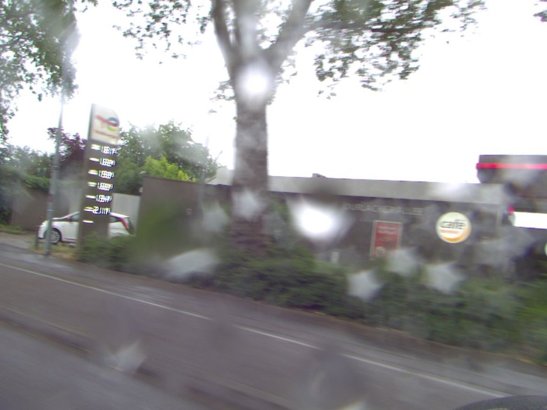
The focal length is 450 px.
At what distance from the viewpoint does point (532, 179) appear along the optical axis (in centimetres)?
1958

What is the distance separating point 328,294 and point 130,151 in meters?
35.4

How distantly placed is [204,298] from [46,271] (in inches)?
143

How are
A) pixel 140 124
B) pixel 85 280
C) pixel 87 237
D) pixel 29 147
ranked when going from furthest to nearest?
pixel 140 124
pixel 29 147
pixel 87 237
pixel 85 280

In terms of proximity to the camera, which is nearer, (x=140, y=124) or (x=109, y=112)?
(x=109, y=112)

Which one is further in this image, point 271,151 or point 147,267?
point 271,151

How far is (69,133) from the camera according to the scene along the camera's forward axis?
27.7m

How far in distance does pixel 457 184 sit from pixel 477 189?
80 cm

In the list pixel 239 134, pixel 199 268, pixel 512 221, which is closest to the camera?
pixel 199 268

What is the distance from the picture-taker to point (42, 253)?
42.5 ft

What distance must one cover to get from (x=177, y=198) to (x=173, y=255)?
13321 millimetres

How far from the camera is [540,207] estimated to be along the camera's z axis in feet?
95.4

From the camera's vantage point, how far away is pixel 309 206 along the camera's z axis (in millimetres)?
23473

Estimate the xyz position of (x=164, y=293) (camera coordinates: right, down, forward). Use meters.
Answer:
(-2.07, 1.63, 8.46)

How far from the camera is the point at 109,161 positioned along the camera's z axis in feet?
44.3

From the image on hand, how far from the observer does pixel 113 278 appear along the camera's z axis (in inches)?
376

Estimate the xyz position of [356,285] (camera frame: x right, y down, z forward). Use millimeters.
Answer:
(1511, 1423, 8269)

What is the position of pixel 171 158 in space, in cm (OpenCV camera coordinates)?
(-942, -411, 4157)

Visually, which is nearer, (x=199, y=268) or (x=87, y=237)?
(x=199, y=268)

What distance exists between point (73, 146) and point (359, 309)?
23200 millimetres

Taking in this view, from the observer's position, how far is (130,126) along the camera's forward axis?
43206 millimetres

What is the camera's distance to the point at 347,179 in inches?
870

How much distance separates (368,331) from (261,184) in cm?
443
